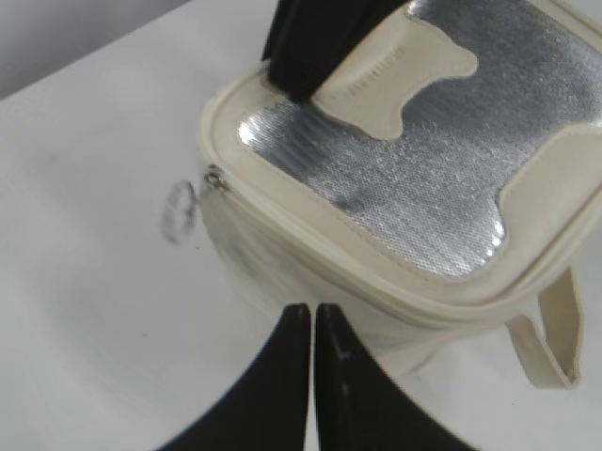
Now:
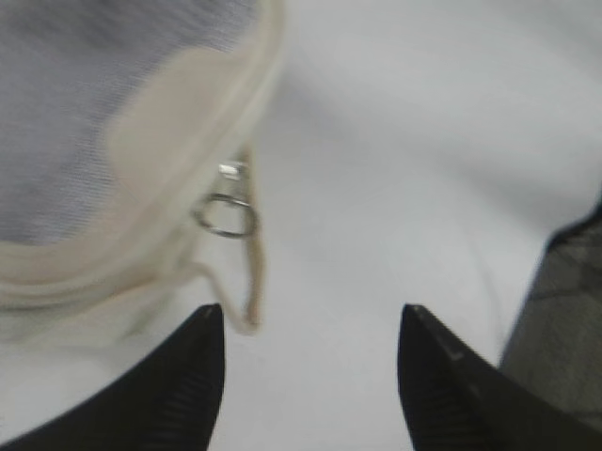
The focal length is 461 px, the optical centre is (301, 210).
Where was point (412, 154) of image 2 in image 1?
out of view
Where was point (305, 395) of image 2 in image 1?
out of view
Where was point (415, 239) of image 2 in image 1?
out of view
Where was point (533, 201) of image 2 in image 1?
out of view
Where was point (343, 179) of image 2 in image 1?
[595, 238]
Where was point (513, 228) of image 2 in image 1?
out of view
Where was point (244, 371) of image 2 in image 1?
[511, 428]
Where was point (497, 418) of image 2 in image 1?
on the gripper
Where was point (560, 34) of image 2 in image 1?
out of view
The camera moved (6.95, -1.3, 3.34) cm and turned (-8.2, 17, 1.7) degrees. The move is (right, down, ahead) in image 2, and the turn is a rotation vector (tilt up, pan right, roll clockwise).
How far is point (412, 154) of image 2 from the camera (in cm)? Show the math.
Match in image 1: out of view, so can't triangulate
Depth by eye ≈ 36.1 cm
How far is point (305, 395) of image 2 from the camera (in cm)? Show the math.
Match in image 1: out of view, so can't triangulate
Depth by eye ≈ 26.8 cm
